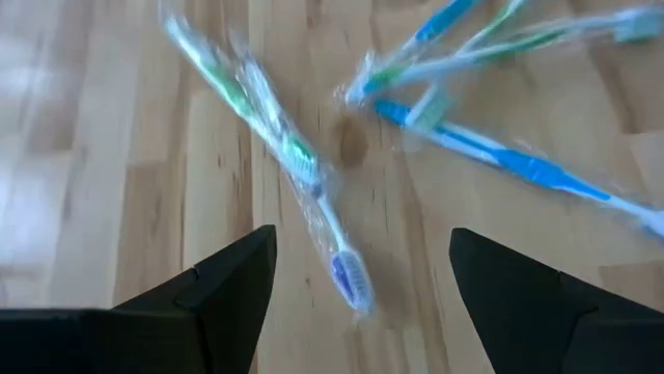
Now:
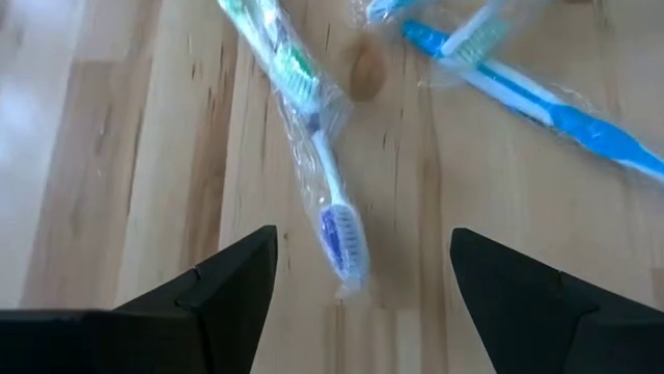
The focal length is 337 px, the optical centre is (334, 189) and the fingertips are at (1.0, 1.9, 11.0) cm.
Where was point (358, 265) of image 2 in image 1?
[365, 296]
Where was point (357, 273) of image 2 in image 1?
[365, 303]
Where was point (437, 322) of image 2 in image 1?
[436, 336]
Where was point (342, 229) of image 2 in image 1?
[350, 269]
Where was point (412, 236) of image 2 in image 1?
[406, 270]
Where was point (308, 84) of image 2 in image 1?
[309, 164]
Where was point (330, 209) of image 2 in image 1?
[338, 255]
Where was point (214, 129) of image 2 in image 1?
[240, 205]
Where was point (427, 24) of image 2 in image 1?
[393, 102]
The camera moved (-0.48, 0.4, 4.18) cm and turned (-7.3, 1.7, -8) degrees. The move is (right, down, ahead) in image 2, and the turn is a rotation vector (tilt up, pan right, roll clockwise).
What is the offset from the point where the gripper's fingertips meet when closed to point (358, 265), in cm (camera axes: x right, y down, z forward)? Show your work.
Same point in image 1: (365, 296)
Lens distortion: small
Without the rotation = (365, 296) rotated by (7.3, -1.7, 8) degrees = (342, 253)
Parallax in x = 342 − 358 = -16 px
Pixels from centre = 342 − 334 = 8 px
Depth = (focal length × move right − pixels from centre × move ahead) / parallax = (337 × (-0.48) − 8 × 4.18) / (-16) = (-161.76 − 33.44) / (-16) = -195.2 / (-16) = 12.2 cm
Right of the camera = (x − centre x) × depth / focal length = (358 − 334) × 12.2 / 337 = 0.9 cm
Down from the camera = (y − centre y) × depth / focal length = (265 − 189) × 12.2 / 337 = 2.8 cm
From the fingertips = (right, down, depth) − fingertips = (0.9, 2.8, 12.2) − (1.0, 1.9, 11.0) = (-0.1, 0.9, 1.2) cm
Between the fingers? maybe
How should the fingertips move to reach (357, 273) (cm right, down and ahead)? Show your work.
Same point in image 1: (365, 303)
Lens distortion: small
Without the rotation = (365, 303) rotated by (7.3, -1.7, 8) degrees = (341, 259)
Parallax in x = 341 − 357 = -16 px
Pixels from centre = 341 − 334 = 7 px
Depth = (focal length × move right − pixels from centre × move ahead) / parallax = (337 × (-0.48) − 7 × 4.18) / (-16) = (-161.76 − 29.26) / (-16) = -191.02 / (-16) = 11.9 cm
Right of the camera = (x − centre x) × depth / focal length = (357 − 334) × 11.9 / 337 = 0.8 cm
Down from the camera = (y − centre y) × depth / focal length = (273 − 189) × 11.9 / 337 = 3.0 cm
From the fingertips = (right, down, depth) − fingertips = (0.8, 3.0, 11.9) − (1.0, 1.9, 11.0) = (-0.2, 1.1, 0.9) cm
Between the fingers? maybe
